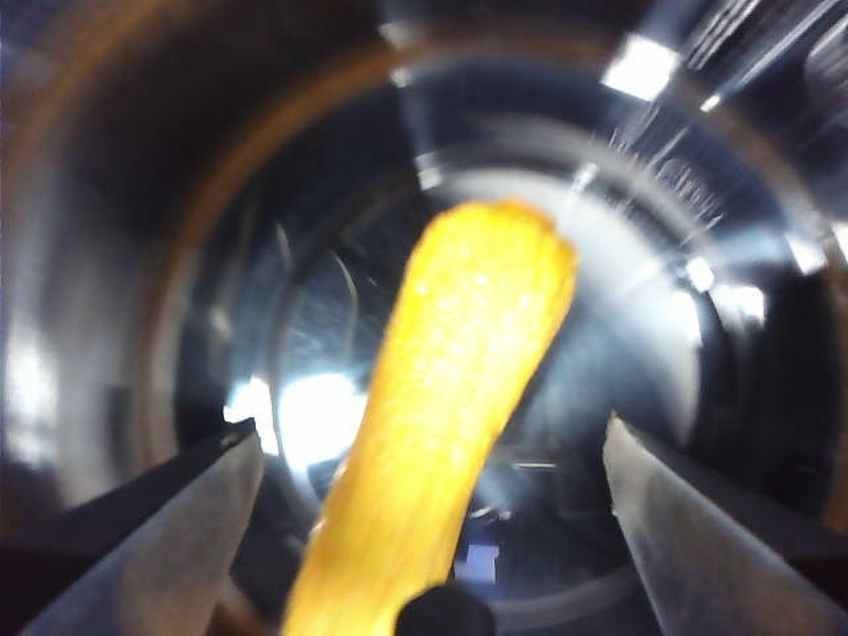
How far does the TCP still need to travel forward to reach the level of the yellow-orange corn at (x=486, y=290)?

0.6 centimeters

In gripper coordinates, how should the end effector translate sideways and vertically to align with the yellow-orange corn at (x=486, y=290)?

1.1 centimeters to the right, 3.1 centimeters up

